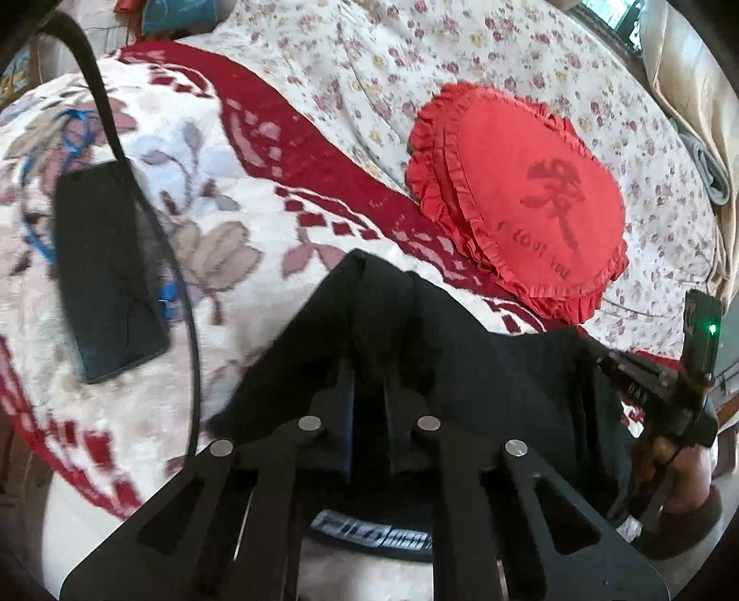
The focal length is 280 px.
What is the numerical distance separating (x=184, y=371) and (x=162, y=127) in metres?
0.221

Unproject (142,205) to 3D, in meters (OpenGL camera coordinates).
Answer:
(-0.187, 0.080, -0.172)

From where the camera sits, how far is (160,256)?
0.185m

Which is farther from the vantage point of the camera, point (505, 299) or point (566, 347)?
point (505, 299)

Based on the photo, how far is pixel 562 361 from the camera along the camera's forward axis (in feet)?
0.662

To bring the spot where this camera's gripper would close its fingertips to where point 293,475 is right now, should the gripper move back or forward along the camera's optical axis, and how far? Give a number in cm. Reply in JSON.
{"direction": "back", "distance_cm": 7.1}

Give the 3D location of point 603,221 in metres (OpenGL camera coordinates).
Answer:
(0.370, 0.126, -0.314)

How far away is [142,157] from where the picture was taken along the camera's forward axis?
6.47 inches

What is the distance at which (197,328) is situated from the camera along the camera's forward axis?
164 mm

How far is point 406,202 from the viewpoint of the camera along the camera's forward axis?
0.352 m

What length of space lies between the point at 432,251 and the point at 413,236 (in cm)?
3.3

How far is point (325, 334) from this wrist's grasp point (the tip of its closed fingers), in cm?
2.8

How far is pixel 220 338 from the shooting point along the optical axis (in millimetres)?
165

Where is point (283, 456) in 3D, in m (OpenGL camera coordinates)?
(-0.022, -0.041, -0.066)

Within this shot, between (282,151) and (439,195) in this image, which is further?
(439,195)

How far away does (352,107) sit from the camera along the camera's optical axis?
0.373 metres

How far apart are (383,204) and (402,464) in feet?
1.024

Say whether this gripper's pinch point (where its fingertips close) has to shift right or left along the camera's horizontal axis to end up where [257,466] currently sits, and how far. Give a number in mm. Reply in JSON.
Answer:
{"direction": "left", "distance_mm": 28}

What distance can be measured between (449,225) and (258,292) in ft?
0.822

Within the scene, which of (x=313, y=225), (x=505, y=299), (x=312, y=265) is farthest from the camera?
(x=505, y=299)

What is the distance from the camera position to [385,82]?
1.207 feet

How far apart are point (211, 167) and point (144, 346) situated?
0.185 m

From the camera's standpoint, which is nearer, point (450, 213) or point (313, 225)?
point (313, 225)

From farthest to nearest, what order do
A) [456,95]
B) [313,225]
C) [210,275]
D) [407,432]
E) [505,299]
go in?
[456,95] > [505,299] > [313,225] > [210,275] > [407,432]

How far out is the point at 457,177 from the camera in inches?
12.38

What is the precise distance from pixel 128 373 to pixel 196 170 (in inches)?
7.58

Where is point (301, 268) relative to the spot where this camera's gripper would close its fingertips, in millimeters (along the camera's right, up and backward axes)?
(-52, 62, -94)
